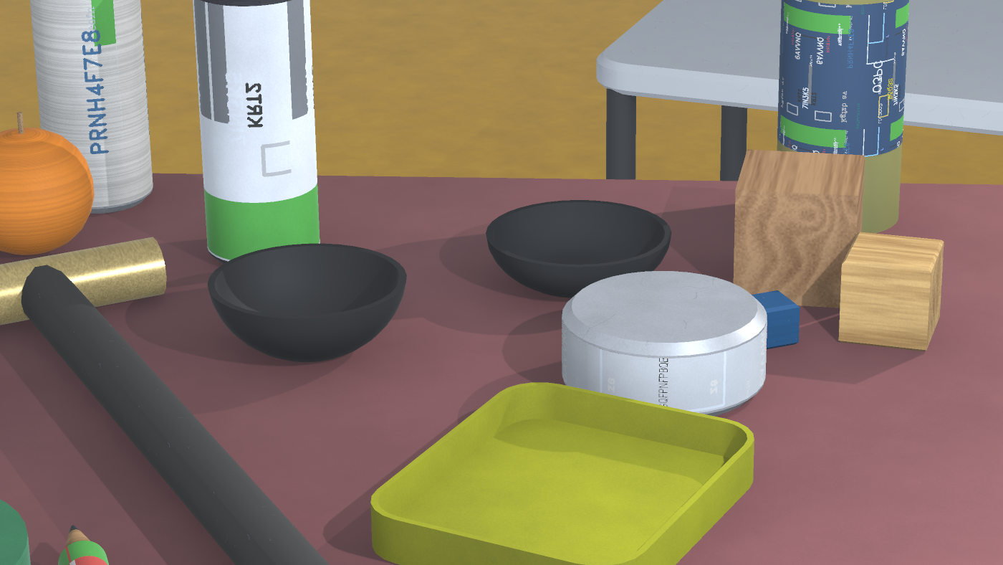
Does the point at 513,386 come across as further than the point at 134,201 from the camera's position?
No

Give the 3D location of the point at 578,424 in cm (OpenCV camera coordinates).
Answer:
(3.1, 5.7, 103.3)

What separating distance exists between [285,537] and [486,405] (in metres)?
0.142

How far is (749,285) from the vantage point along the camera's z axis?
1.153m

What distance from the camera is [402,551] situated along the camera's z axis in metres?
0.929

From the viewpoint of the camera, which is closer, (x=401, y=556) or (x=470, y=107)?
(x=401, y=556)

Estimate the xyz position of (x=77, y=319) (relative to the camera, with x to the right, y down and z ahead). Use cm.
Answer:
(-17.9, 1.6, 108.4)

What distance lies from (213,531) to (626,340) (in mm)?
197

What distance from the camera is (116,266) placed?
3.771 ft

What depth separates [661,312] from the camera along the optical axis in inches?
41.62

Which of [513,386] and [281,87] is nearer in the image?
[513,386]

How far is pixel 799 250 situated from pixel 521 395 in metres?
0.176

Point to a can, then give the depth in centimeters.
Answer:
(666, 340), 103.0 centimeters

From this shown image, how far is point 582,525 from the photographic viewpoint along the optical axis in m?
0.952

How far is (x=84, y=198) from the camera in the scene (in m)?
1.206

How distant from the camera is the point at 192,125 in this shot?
12.001 ft

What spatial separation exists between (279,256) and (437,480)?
0.193 metres

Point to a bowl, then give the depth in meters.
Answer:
[576, 244], 1.205 meters

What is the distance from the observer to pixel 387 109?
146.30 inches
